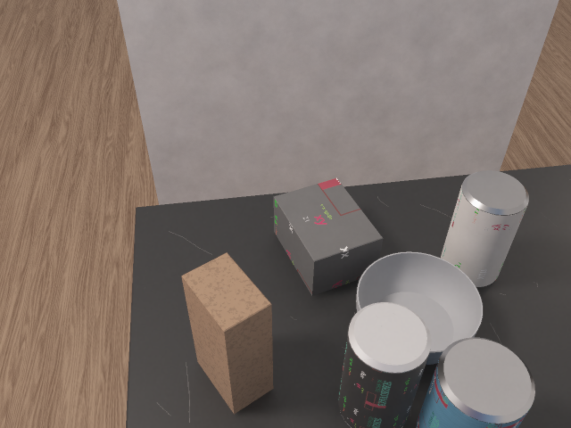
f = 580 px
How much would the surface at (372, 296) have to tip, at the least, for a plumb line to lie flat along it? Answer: 38°
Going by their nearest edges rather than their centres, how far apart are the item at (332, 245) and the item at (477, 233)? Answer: 75 mm
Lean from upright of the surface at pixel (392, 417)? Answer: 0°
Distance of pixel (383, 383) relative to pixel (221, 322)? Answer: 135 mm
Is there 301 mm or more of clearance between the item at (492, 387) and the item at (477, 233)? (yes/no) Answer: no
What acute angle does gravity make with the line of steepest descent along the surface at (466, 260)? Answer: 0°
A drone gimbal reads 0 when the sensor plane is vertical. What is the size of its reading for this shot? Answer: 45°
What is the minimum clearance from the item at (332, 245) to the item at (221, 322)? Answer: 98 mm
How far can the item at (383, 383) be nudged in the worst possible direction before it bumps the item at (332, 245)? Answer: 106 mm
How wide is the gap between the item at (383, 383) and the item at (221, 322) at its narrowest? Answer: 63 mm
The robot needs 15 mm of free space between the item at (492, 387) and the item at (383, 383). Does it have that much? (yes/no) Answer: no
